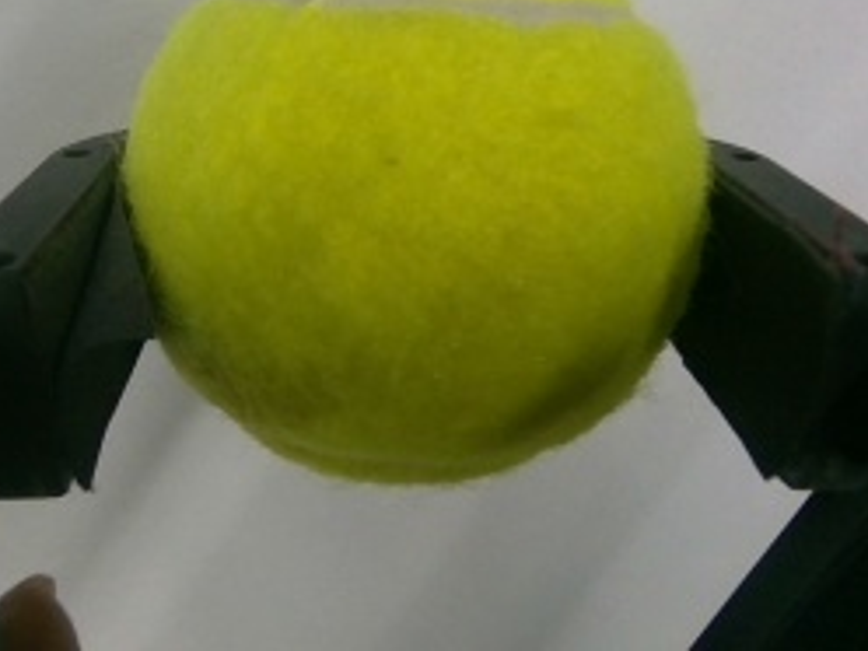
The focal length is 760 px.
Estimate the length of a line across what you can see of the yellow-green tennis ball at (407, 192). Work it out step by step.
True span ≈ 6.2 cm
Endpoints: (149, 254), (694, 125)
Span in pixels = sqrt((694 - 149)^2 + (254 - 125)^2) = 560 px
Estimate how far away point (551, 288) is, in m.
0.074
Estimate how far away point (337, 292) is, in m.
0.073
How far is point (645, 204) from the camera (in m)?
0.078
